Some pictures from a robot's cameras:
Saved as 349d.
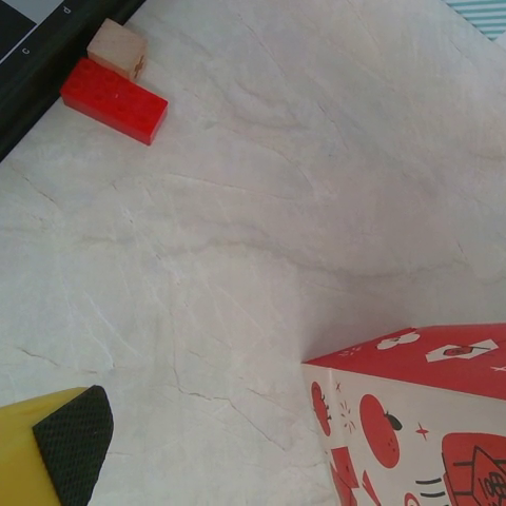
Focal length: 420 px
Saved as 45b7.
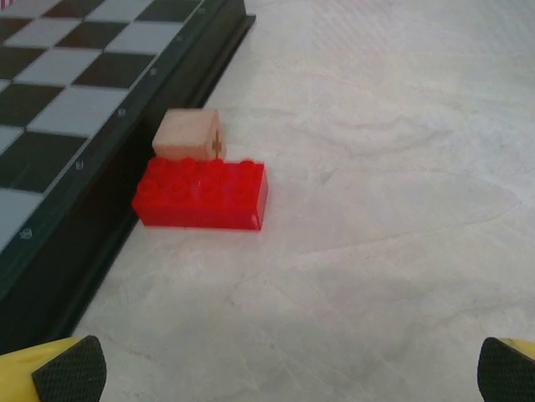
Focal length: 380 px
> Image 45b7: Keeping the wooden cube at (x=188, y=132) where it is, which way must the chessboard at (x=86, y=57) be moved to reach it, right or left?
right
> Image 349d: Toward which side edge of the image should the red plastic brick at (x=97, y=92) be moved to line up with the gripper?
right
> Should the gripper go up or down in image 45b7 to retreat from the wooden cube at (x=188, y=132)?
down
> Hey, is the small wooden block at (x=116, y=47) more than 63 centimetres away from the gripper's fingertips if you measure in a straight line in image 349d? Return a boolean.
false
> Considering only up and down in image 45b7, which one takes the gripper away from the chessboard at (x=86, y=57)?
down
